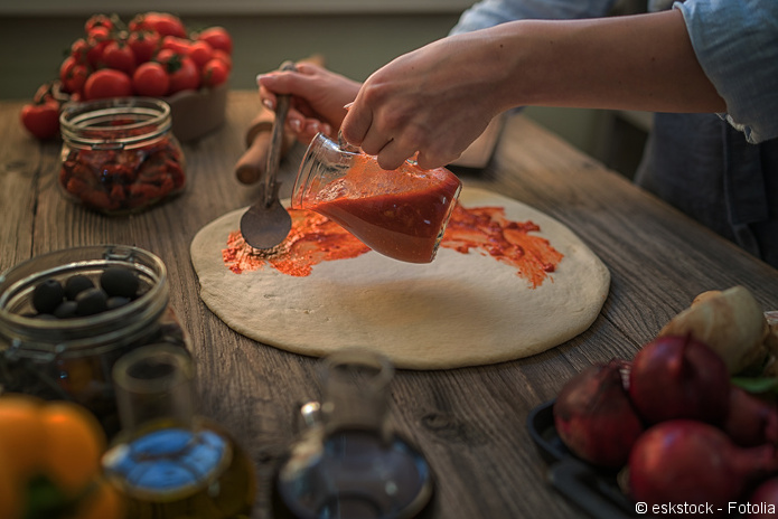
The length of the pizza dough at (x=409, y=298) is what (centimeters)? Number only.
31.4
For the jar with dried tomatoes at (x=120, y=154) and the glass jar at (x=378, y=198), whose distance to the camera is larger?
jar with dried tomatoes
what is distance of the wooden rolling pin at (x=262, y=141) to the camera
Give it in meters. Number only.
1.038
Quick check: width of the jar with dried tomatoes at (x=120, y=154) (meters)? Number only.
0.108
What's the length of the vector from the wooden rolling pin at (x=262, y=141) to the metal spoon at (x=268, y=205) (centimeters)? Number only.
16.2
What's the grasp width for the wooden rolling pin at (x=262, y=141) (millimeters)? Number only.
44
